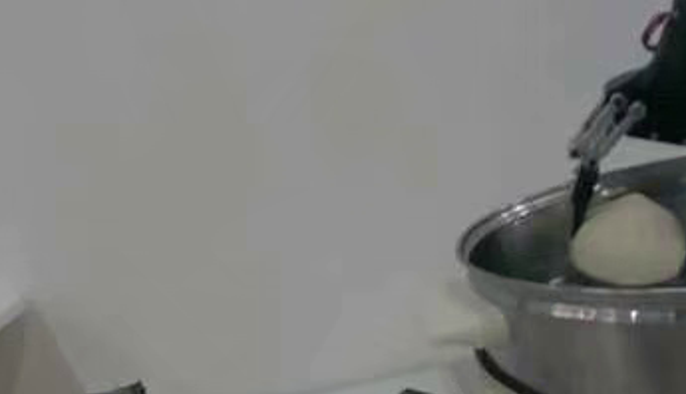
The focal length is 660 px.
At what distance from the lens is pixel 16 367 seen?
2.544 feet

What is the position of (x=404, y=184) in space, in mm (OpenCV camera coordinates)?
(66, -14, 757)

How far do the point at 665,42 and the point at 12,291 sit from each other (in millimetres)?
721

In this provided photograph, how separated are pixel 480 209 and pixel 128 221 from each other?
40.8 cm

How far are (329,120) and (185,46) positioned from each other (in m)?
0.18

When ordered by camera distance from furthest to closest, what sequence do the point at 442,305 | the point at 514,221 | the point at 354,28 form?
the point at 354,28 → the point at 514,221 → the point at 442,305

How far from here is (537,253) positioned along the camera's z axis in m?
0.55

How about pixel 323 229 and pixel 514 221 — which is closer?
pixel 514 221

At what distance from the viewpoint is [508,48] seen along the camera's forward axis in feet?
2.42

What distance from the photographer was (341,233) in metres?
0.76

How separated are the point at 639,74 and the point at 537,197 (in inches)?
5.56

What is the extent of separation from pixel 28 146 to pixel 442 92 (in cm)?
48.2

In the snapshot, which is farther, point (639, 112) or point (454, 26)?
point (454, 26)

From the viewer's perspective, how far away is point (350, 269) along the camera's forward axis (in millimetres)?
770

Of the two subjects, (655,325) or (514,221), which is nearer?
(655,325)

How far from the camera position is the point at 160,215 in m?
0.76

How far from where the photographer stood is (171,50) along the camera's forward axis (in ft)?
2.40

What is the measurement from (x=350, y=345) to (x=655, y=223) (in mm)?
396

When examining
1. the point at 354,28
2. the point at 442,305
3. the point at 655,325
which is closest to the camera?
the point at 655,325

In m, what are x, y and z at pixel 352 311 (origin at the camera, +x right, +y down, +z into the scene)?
(0.010, 0.135, 0.776)

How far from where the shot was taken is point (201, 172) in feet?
2.46

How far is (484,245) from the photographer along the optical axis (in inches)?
20.38

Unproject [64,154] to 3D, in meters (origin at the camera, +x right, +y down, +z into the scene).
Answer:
(-0.331, -0.052, 0.744)
